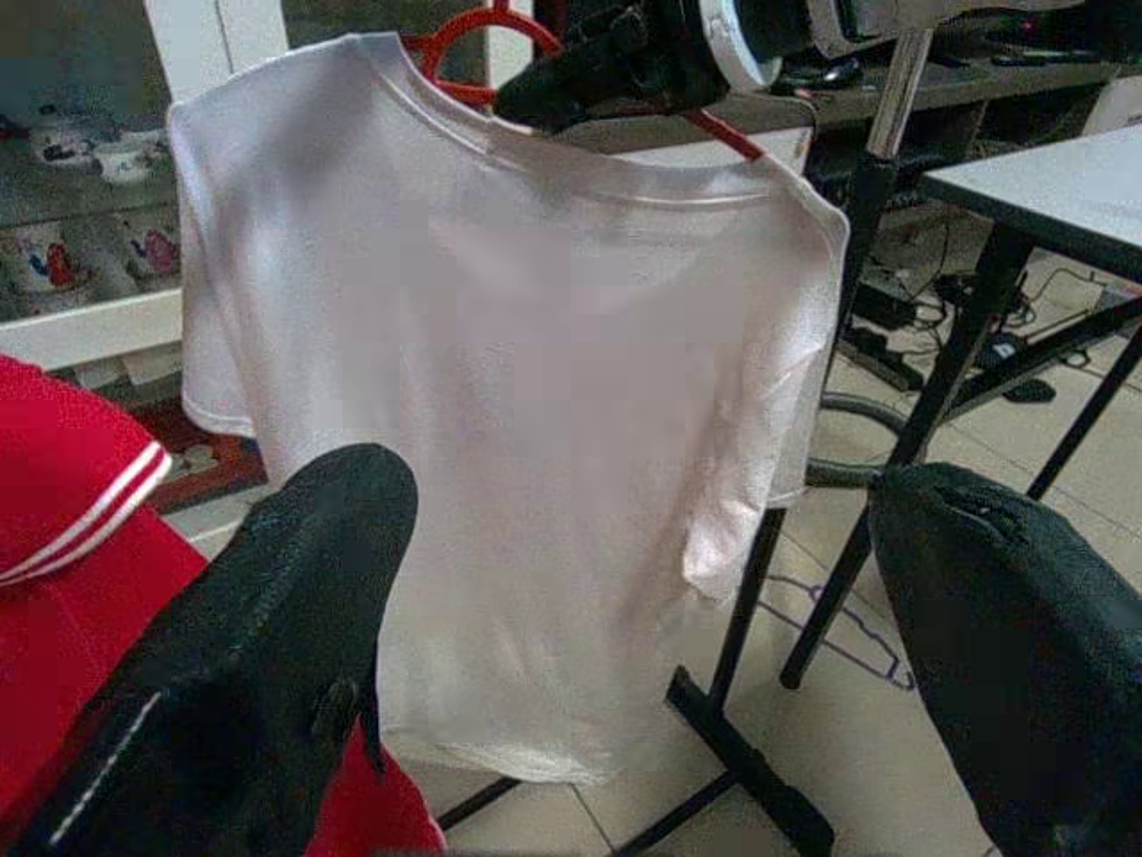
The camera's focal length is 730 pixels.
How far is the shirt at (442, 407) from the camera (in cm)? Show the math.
True span ≈ 36.2 cm
Opposite edges: (184, 323), (763, 513)
Apparent span = √((763 − 184)² + (513 − 323)²) = 609 px
Depth = focal length × true span / apparent span = 730 × 36.2 / 609 = 43.4 cm
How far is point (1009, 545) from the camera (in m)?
0.075
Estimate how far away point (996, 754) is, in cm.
7.5
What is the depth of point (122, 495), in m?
0.201
